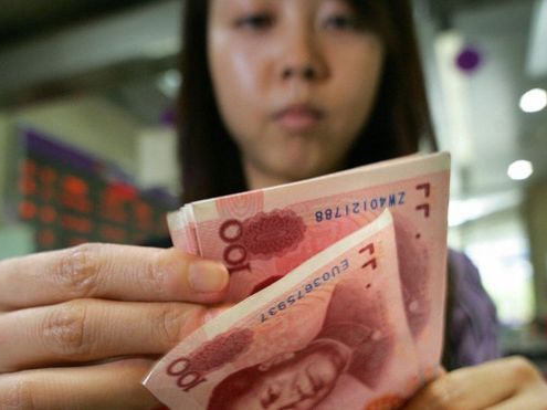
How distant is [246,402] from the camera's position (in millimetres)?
360

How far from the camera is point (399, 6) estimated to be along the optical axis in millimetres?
718

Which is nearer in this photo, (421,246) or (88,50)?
(421,246)

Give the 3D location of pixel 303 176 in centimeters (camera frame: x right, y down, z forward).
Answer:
(3, -3, 65)

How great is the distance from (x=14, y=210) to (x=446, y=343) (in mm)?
2460

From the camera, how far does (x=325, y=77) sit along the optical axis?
624mm

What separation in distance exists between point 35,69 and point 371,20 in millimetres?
2061

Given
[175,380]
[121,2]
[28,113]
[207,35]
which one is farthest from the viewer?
[28,113]

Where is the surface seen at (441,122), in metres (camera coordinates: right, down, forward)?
(0.76, -0.38, 2.54)

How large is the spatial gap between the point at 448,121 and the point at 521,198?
47 cm

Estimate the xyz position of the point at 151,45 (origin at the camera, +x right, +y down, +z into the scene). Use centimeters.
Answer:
(-47, -61, 216)

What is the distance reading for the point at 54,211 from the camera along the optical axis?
2.61 metres

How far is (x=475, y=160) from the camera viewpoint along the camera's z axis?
2.63 m

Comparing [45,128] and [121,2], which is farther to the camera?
[45,128]

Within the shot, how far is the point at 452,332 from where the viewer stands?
0.59 metres

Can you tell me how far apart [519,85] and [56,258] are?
226cm

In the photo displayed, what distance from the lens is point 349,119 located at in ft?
2.10

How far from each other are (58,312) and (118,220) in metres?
2.55

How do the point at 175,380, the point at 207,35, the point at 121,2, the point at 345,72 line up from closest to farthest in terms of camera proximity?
1. the point at 175,380
2. the point at 345,72
3. the point at 207,35
4. the point at 121,2

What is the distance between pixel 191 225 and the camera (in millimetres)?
345

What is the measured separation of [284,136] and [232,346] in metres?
0.34

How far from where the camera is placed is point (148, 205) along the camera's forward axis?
2968mm
